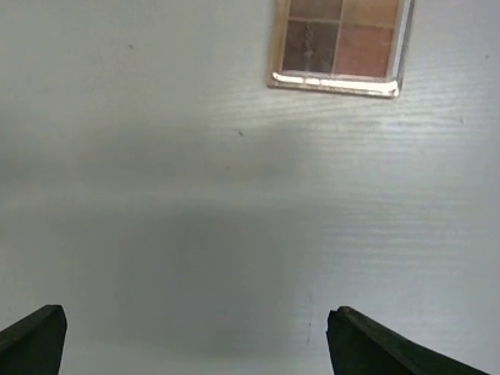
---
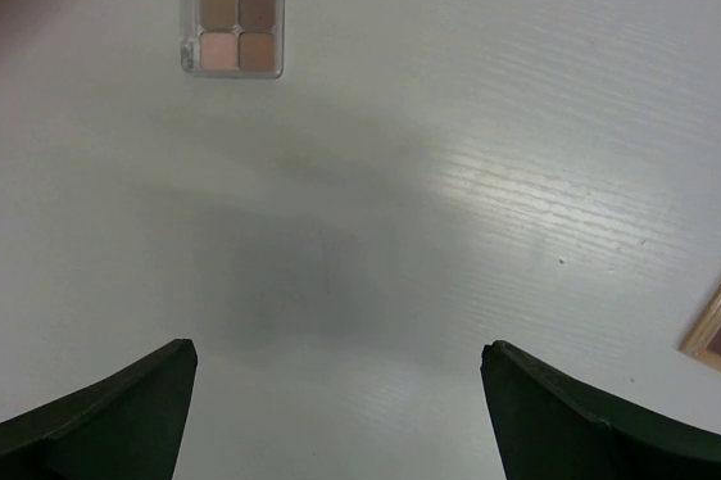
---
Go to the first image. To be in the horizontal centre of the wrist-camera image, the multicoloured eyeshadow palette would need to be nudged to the left.
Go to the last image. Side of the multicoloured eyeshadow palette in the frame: left.
